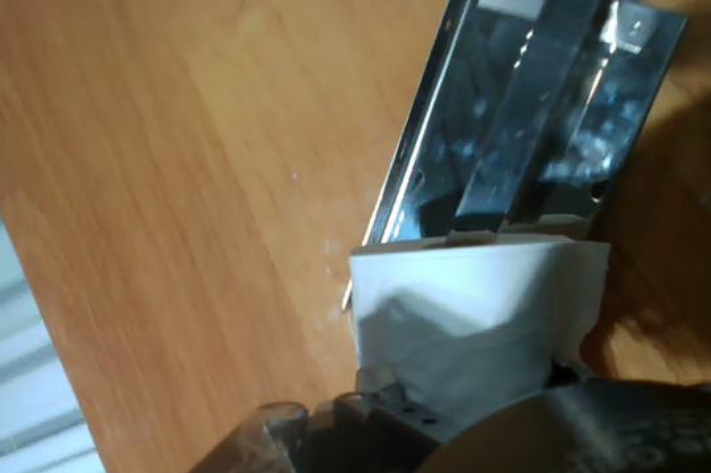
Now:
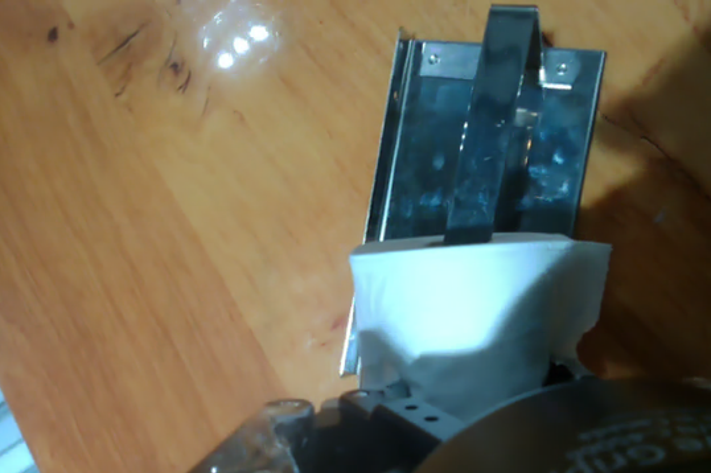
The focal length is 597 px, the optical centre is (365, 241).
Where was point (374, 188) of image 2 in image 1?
[411, 121]
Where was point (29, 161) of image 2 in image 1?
[56, 36]
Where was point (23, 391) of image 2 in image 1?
[41, 268]
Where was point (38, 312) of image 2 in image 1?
[59, 194]
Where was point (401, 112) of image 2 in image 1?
[451, 44]
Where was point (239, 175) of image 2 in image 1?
[271, 84]
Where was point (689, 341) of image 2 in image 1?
[705, 328]
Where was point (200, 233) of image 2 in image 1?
[225, 139]
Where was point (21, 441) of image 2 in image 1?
[38, 317]
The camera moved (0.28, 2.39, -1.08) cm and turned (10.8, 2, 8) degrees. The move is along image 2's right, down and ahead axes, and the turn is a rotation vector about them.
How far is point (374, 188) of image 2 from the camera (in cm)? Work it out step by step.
In image 1: (411, 121)
Lens distortion: small
Without the rotation = (411, 121) rotated by (-10.8, -2, -8) degrees = (380, 231)
Parallax in y = 231 − 188 = 43 px
Pixels from centre = 231 − 241 = -10 px
Depth = (focal length × move down − pixels from centre × move ahead) ÷ parallax = (597 × 2.39 − (-10) × (-1.08)) ÷ 43 = (1426.83 − 10.8) ÷ 43 = 1416.03 ÷ 43 = 32.9 cm
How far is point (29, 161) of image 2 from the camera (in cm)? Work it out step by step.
In image 1: (56, 36)
Lens distortion: small
Without the rotation = (56, 36) rotated by (-10.8, -2, -8) degrees = (24, 197)
Parallax in y = 197 − 161 = 36 px
Pixels from centre = 197 − 241 = -44 px
Depth = (focal length × move down − pixels from centre × move ahead) ÷ parallax = (597 × 2.39 − (-44) × (-1.08)) ÷ 36 = (1426.83 − 47.52) ÷ 36 = 1379.31 ÷ 36 = 38.3 cm
